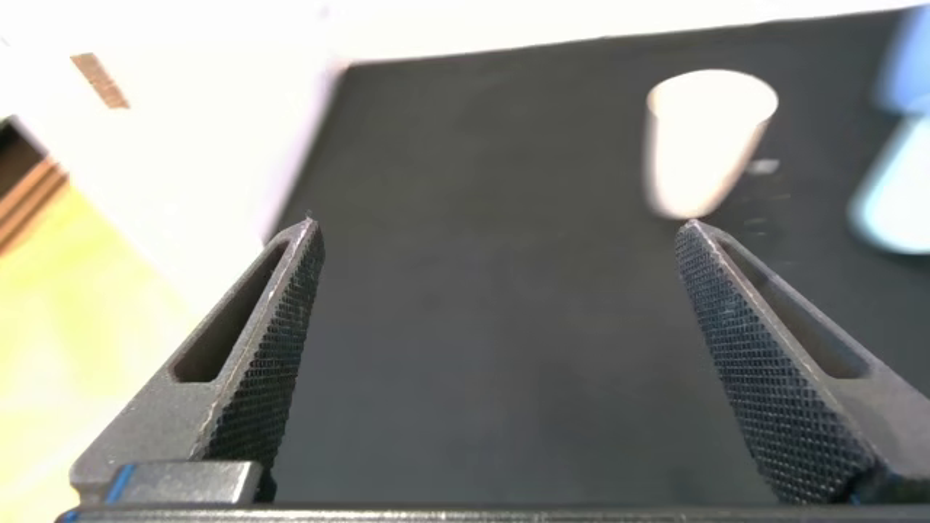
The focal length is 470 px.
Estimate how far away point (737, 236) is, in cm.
39.3
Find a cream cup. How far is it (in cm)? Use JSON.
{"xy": [708, 138], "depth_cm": 33.8}
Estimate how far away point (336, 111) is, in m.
0.642
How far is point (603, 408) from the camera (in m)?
0.319
